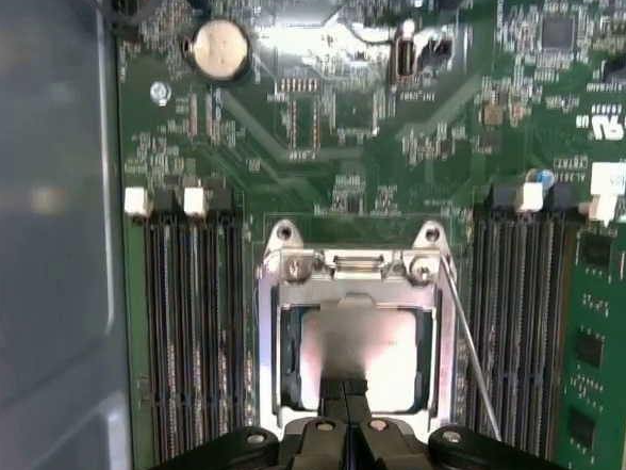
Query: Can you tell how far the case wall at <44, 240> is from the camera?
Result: 12.2cm
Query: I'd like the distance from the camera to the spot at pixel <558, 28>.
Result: 15.1cm
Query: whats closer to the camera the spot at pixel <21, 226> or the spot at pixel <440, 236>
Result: the spot at pixel <21, 226>
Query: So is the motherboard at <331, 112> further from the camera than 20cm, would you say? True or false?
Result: false
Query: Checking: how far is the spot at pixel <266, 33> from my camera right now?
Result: 15.5cm
